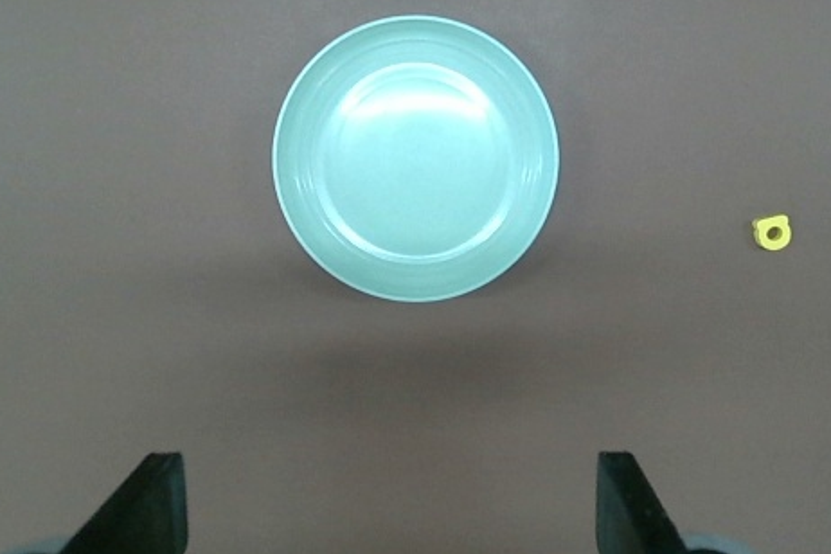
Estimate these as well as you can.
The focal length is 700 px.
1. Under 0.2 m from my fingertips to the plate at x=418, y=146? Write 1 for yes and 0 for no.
0
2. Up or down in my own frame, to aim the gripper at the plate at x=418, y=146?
up
